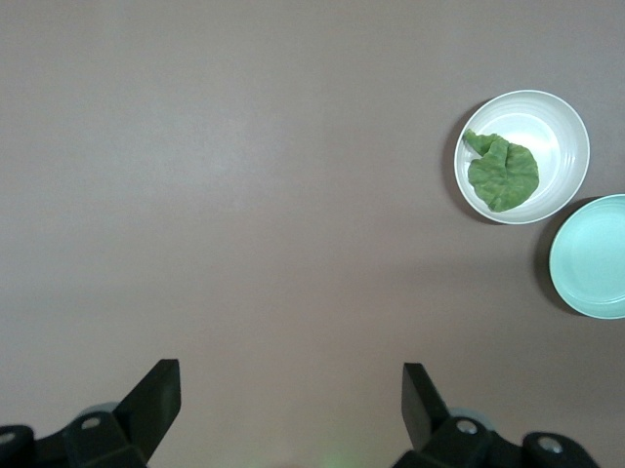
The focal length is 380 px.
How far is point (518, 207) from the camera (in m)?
0.588
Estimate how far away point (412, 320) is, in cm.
63.7
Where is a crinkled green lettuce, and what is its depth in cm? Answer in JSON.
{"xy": [504, 179], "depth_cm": 57.9}
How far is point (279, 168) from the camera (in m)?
0.607
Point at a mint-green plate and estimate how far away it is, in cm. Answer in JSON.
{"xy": [587, 257], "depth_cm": 59.6}
